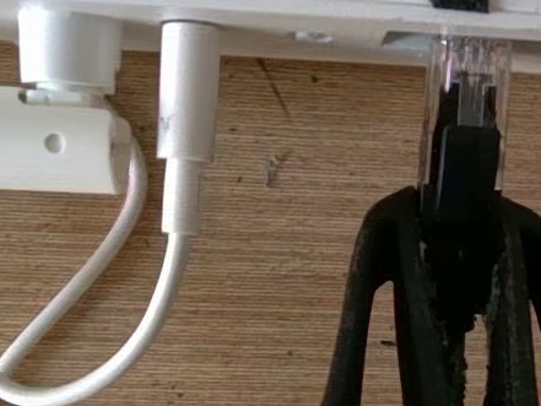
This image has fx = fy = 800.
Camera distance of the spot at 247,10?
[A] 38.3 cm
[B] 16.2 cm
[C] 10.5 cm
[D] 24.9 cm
C
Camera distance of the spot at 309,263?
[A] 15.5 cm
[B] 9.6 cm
A
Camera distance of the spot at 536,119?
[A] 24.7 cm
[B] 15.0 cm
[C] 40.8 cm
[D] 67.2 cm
B
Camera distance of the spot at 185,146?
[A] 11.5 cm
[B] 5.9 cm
A
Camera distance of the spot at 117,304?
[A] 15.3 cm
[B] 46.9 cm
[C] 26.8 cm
A
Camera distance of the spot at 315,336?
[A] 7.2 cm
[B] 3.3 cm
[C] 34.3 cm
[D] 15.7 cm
D
